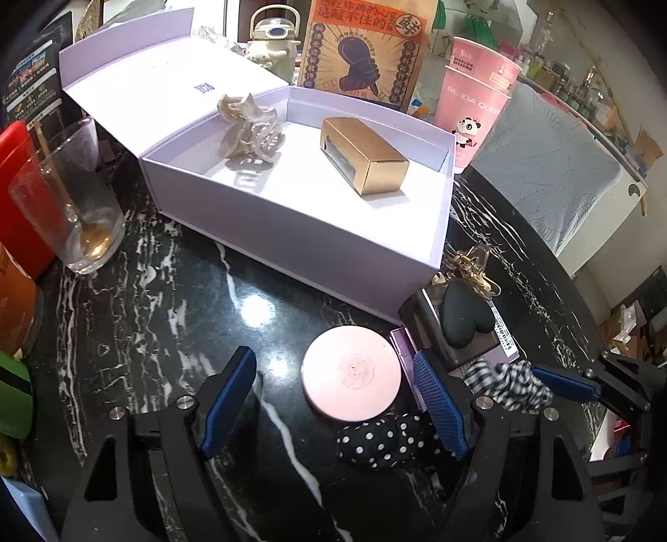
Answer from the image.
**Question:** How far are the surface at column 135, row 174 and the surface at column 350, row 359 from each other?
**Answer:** 31cm

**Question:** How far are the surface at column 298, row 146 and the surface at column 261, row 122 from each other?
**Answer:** 6cm

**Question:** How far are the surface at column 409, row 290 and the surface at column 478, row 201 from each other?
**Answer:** 21cm

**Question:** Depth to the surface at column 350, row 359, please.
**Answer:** 12cm

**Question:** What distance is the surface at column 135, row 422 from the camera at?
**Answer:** 6cm

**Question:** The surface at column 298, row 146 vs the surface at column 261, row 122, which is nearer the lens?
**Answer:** the surface at column 261, row 122

